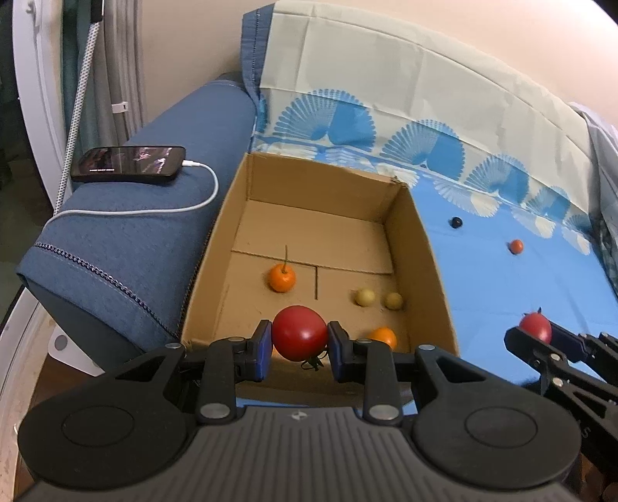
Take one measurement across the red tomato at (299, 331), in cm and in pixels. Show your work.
Actual span ~ 2.9 cm
Edges: (298, 305), (301, 361)
Span in the image = sqrt((301 - 298)**2 + (361 - 305)**2) = 56 px
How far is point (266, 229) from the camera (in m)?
0.481
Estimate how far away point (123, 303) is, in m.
0.231
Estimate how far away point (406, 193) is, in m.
0.463
